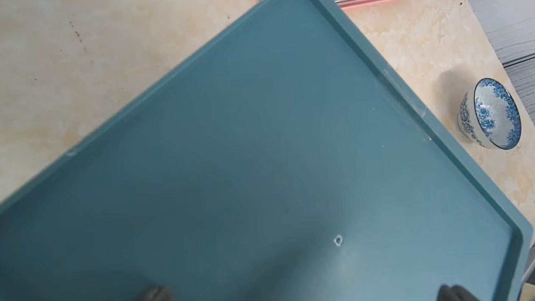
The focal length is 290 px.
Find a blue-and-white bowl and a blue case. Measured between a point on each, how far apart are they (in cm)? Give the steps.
Blue-and-white bowl: at (495, 128), depth ~ 51.0 cm
Blue case: at (281, 147), depth ~ 13.3 cm
Difference in the image plane ~ 36.3 cm
Depth difference = 51.0 - 13.3 = 37.7 cm
Distance = sqrt(difference in the image plane**2 + depth difference**2) = sqrt(36.3**2 + 37.7**2) = 52.3 cm
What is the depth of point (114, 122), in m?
0.113
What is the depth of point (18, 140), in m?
0.265
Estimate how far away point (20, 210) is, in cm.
9.9
